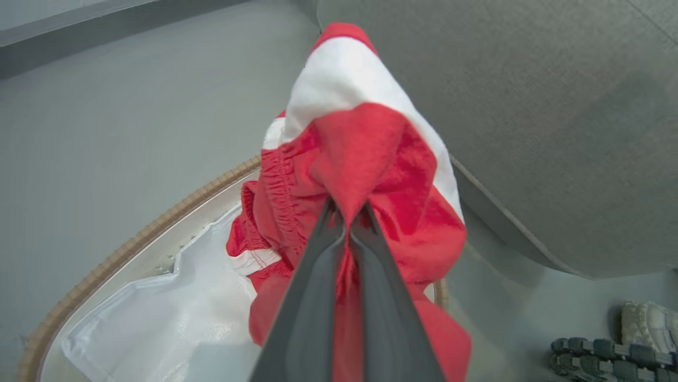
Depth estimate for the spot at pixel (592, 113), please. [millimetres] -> Roughly 218 mm.
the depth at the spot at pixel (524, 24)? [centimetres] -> Roughly 21.9 cm.
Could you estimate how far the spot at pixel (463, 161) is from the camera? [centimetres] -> Roughly 33.5 cm.
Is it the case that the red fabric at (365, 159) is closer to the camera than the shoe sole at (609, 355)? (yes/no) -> Yes.
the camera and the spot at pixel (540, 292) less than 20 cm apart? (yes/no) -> No.
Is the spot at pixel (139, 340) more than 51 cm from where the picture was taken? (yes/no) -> No.
